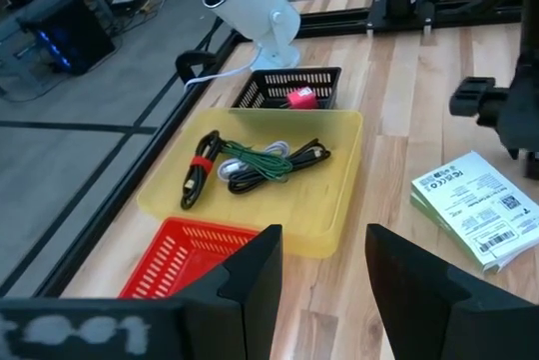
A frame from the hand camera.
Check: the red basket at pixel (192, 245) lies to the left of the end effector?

Yes.

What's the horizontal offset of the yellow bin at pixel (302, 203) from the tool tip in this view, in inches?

0.2in to the left.

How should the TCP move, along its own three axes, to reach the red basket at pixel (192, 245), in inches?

5.6in to the left, then 6.1in down, then 10.1in forward.

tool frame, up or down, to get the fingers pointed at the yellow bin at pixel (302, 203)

Down.

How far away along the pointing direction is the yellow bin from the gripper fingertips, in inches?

11.4in.

